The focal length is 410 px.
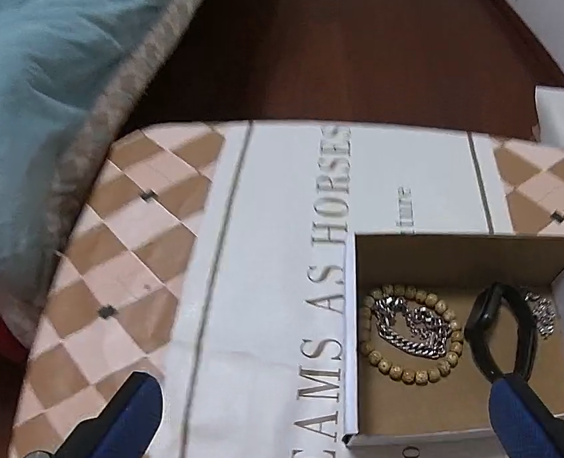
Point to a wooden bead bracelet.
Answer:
(409, 372)

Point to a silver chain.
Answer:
(413, 329)

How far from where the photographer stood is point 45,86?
0.370 m

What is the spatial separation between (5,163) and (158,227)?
0.544ft

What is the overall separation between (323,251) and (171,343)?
5.42 inches

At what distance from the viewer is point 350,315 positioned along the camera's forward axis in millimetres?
213

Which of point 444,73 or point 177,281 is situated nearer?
point 177,281

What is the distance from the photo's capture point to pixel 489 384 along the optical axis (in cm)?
24.2

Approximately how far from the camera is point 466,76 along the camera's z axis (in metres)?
1.191

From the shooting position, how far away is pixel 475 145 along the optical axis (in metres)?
0.379

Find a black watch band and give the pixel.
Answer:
(499, 332)

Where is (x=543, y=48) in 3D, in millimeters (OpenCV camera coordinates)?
(934, -689, 1173)

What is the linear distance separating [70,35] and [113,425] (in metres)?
0.476

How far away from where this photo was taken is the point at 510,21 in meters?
1.401

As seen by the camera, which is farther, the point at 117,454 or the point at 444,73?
the point at 444,73

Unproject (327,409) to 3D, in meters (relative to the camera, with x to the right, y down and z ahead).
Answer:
(0.029, 0.119, 0.251)

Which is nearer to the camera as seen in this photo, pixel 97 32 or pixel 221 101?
pixel 97 32

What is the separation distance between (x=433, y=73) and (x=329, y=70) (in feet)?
1.103

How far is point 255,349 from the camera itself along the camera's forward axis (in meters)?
0.280

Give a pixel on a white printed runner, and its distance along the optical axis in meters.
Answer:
(254, 405), 0.257 meters

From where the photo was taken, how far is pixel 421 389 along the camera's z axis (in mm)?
249
